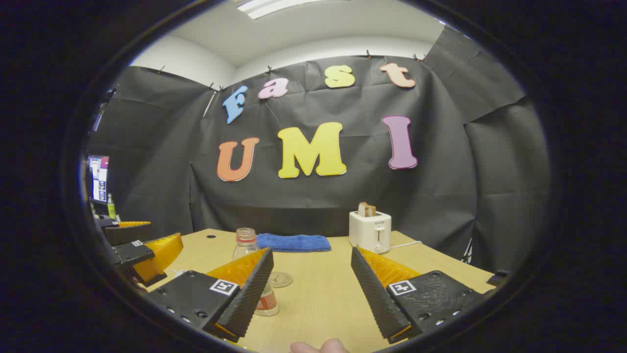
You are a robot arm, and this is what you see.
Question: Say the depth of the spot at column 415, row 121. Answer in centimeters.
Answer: 65.6 cm.

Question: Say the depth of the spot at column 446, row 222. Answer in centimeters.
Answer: 63.1 cm.

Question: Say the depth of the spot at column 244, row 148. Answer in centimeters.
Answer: 86.6 cm.

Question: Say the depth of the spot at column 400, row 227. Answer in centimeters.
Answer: 70.6 cm.

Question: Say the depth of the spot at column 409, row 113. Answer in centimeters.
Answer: 66.1 cm.

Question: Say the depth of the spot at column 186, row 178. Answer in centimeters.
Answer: 84.6 cm.

